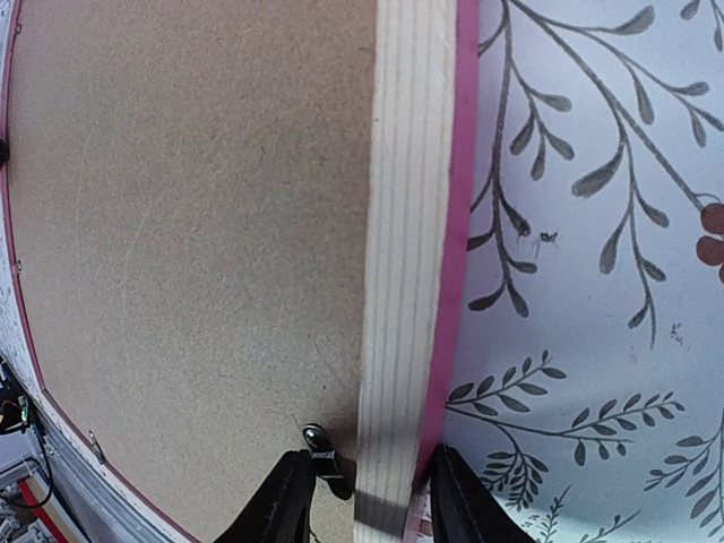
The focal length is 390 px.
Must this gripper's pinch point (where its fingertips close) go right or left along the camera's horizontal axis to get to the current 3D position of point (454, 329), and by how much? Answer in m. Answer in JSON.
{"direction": "right", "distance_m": 0.018}

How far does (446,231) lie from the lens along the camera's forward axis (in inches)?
2.73

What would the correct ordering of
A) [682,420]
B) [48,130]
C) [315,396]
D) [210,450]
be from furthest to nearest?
1. [48,130]
2. [210,450]
3. [315,396]
4. [682,420]

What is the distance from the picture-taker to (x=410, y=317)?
7.3 centimetres

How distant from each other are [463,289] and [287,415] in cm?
6.2

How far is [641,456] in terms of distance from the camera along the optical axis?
0.069m

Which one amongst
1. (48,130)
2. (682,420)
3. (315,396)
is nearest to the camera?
(682,420)

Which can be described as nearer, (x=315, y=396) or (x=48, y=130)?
(x=315, y=396)

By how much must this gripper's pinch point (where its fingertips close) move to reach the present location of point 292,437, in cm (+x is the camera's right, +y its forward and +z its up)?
(-2.3, 1.3, 0.2)

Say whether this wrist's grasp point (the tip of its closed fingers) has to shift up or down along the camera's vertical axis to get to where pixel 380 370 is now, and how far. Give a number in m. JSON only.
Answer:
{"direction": "up", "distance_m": 0.032}

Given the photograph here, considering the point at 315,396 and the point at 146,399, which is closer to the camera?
the point at 315,396

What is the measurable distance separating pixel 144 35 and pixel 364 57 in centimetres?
9.3

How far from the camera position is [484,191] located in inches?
2.96

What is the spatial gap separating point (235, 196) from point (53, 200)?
0.145m

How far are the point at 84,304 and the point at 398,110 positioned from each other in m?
0.177

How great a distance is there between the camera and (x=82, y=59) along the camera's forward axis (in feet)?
0.421

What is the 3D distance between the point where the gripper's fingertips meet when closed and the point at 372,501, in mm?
10

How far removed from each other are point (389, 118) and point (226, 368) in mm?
87

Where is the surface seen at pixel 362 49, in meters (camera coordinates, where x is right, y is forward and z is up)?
(0.000, 0.076, 0.048)

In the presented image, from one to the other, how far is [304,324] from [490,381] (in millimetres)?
47

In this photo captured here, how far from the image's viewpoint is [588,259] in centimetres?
6.8

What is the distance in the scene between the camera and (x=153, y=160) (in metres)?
0.111

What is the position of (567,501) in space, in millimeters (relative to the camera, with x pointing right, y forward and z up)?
(54, 79, -62)

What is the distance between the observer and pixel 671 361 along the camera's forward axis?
6.3 cm

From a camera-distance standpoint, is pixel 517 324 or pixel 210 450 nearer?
pixel 517 324

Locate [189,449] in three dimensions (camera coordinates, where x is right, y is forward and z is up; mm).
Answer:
(-72, 136, -74)

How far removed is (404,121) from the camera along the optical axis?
0.067m
